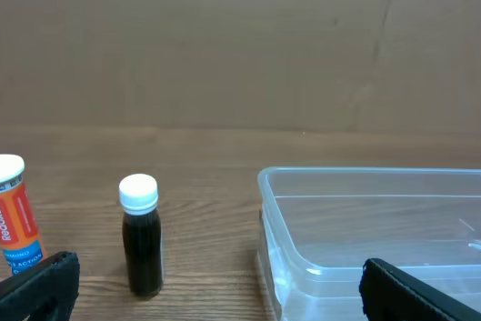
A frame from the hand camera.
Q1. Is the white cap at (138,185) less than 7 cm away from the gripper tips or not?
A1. No.

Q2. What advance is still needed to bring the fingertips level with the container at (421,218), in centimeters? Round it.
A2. 20 cm.

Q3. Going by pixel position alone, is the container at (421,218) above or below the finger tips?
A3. Above.

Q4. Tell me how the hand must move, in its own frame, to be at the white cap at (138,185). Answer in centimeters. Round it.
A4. Left: 6 cm, down: 5 cm, forward: 13 cm.

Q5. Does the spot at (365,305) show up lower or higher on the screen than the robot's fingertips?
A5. Lower.

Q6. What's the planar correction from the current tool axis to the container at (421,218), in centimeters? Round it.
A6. Right: 22 cm, down: 12 cm.

